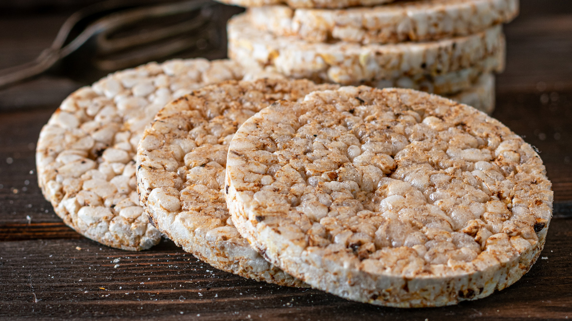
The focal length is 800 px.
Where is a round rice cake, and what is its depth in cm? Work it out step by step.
Location: (390, 196)
Endpoints: (227, 171), (548, 221)
Span in pixels = √((548 − 227)² + (221 − 171)²) = 325 px
Real span ≈ 8.7 cm
Depth = focal length × real span / span in pixels = 800 × 8.7 / 325 = 21.4 cm
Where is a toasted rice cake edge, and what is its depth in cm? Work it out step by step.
Location: (364, 57)
Endpoints: (229, 52), (504, 59)
Span in pixels = √((504 − 229)² + (59 − 52)²) = 275 px
Real span ≈ 9.3 cm
Depth = focal length × real span / span in pixels = 800 × 9.3 / 275 = 27.1 cm
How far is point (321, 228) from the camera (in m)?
0.203
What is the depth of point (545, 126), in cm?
31.4
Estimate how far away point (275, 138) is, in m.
0.227
